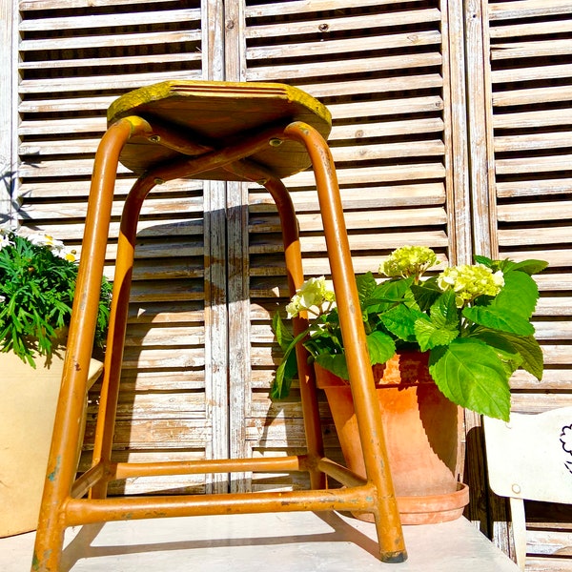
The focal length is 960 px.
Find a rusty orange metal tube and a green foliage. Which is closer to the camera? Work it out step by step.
Rusty orange metal tube: pixel (353, 342), depth ~ 106.3 cm
Green foliage: pixel (434, 325), depth ~ 117.7 cm
Depths: 106.3 < 117.7
Closer: rusty orange metal tube
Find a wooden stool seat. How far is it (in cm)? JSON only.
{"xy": [218, 123], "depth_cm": 115.6}
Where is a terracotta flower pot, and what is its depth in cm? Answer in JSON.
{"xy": [407, 438], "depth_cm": 118.3}
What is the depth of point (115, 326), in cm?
125.9
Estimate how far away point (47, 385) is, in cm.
126.3
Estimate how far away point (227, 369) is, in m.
1.449
